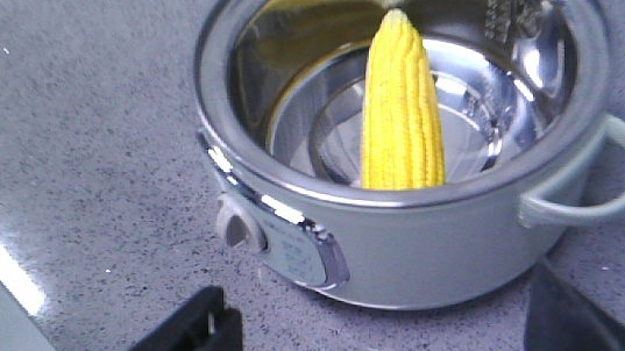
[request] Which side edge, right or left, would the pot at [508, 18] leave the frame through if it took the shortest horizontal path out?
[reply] right
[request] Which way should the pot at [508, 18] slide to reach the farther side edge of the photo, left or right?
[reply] left
